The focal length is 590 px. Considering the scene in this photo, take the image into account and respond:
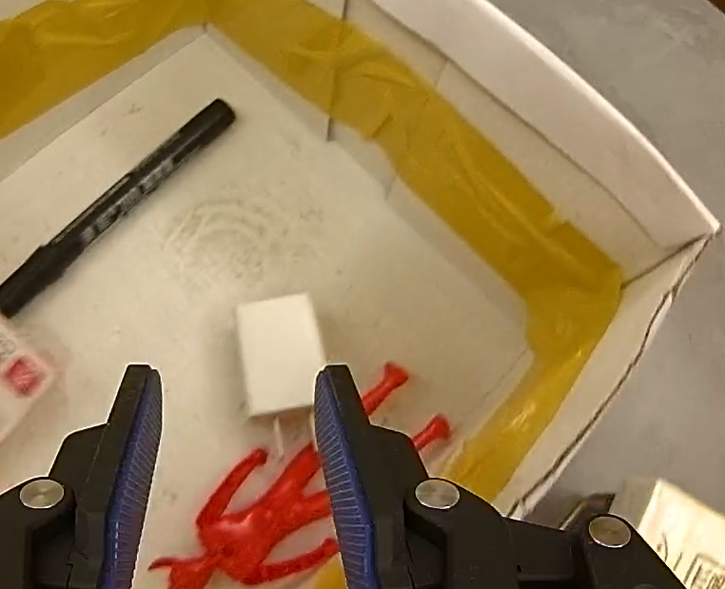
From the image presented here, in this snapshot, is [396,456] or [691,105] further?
[691,105]

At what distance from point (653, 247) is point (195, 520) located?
6.75 inches

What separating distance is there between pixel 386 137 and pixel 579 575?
0.17 meters

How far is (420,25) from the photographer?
0.506ft

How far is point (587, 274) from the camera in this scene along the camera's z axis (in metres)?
0.18

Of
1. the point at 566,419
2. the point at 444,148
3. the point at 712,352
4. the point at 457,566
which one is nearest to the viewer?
the point at 457,566

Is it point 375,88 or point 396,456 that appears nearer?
point 396,456

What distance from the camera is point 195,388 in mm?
217

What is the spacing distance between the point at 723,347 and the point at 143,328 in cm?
27.6

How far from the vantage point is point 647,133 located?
289 millimetres

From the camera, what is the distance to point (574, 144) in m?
0.15

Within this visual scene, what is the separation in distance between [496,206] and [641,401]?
4.87 inches

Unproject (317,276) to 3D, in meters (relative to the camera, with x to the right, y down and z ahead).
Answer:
(-0.018, -0.007, 0.237)

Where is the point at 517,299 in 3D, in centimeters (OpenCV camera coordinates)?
(6.2, 0.3, 22.9)

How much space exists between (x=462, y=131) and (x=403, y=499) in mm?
127

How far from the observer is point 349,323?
233mm

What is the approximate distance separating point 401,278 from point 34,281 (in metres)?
0.15

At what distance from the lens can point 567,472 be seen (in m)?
0.23

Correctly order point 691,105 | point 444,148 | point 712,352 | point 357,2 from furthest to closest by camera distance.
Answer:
point 691,105 > point 712,352 > point 444,148 > point 357,2

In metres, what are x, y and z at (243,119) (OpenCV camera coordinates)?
(-0.053, -0.079, 0.253)

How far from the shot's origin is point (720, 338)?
10.23 inches

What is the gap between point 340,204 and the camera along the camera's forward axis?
0.25 metres
